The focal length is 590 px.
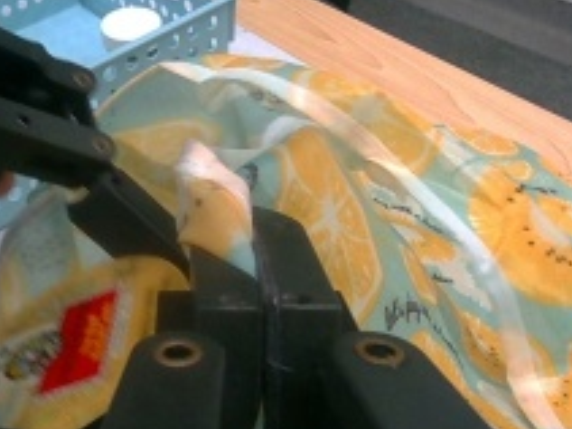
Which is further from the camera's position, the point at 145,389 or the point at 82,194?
the point at 82,194

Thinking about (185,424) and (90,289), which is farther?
(90,289)

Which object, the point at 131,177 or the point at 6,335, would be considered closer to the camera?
the point at 6,335

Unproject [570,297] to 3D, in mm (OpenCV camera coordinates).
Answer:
(128, 38, 292)

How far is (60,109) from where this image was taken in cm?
17.9

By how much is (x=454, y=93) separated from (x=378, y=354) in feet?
1.357

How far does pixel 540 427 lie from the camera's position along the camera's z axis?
0.841ft

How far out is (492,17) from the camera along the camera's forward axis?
1705 millimetres

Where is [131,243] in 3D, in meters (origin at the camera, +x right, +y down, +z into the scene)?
(-0.046, 0.009, 0.171)

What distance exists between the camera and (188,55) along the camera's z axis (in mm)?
360

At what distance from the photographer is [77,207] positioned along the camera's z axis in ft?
0.542

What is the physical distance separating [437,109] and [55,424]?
1.248ft

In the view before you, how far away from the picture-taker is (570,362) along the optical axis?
0.915 ft

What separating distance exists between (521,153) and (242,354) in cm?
33.3

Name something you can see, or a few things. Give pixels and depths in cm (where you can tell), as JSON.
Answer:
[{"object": "tin", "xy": [63, 343], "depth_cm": 15.4}, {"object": "bag", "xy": [486, 210]}]

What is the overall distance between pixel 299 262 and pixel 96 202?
0.299 ft

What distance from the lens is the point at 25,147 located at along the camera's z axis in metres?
0.153

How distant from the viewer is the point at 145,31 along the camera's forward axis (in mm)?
367
